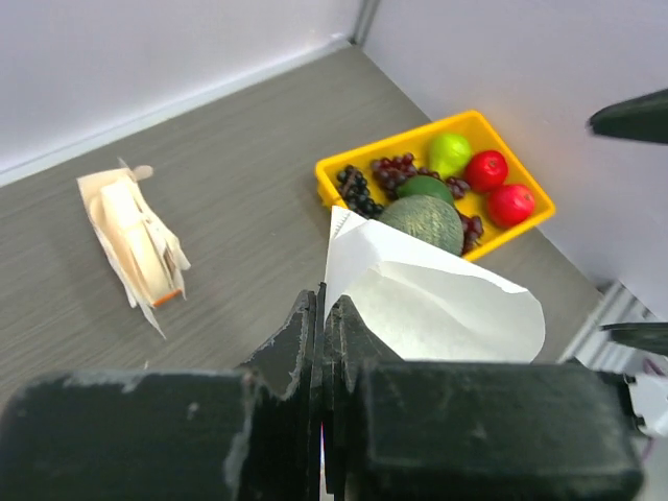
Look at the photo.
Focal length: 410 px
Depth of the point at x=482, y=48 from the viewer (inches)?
28.3in
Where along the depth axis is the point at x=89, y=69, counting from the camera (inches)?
21.5in
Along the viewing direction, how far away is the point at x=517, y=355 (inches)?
6.6in
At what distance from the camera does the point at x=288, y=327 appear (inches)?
4.3in
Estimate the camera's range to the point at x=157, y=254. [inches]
18.6in
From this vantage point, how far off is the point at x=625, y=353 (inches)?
27.5in
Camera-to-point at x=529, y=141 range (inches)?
29.3in
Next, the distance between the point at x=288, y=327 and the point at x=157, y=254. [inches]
16.3in
